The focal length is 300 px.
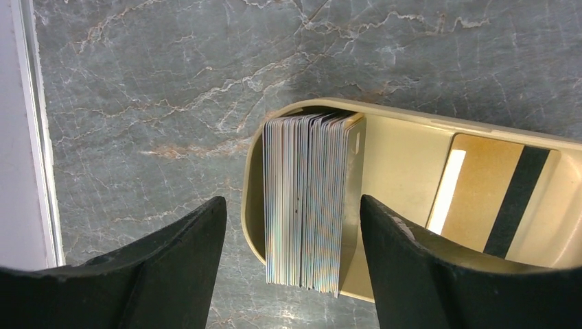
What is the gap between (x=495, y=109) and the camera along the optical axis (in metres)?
0.161

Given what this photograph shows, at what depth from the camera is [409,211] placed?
18.2 centimetres

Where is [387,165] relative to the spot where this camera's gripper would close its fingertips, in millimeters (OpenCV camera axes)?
(57, -18, 29)

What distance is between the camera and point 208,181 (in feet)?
0.697

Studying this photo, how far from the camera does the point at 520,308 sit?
0.047 m

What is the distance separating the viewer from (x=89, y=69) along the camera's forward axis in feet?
0.686

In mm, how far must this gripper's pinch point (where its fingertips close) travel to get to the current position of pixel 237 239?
90

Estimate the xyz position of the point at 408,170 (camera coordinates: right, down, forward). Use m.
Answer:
(0.067, 0.003, 0.176)

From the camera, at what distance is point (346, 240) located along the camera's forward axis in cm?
15.2

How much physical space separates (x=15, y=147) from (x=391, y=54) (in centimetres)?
30.0

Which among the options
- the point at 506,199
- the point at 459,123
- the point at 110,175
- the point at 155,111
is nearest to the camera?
the point at 459,123

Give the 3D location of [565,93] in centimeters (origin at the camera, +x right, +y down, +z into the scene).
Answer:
(13.9, -3.7, 15.2)

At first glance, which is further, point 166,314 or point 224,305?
point 224,305

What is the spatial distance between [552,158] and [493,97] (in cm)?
4.4

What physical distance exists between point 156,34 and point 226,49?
50 mm

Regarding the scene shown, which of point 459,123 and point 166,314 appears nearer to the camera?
point 166,314

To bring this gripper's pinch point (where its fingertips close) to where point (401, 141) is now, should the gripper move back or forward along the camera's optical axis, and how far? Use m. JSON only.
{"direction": "forward", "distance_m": 0.023}

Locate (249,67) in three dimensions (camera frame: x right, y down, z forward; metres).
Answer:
(-0.029, -0.061, 0.184)

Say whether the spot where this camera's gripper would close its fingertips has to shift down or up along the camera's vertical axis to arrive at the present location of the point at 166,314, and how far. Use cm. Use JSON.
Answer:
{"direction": "down", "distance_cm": 2.1}

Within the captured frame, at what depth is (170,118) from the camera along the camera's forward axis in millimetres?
206

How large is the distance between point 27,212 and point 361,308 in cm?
29.7

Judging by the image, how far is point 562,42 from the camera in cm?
14.6

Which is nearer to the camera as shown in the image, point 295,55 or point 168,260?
point 168,260

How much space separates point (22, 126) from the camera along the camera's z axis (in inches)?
9.35

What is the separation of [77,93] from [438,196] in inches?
10.22

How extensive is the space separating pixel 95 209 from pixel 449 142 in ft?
0.880

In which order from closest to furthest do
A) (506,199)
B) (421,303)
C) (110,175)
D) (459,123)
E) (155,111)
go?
(421,303)
(459,123)
(506,199)
(155,111)
(110,175)
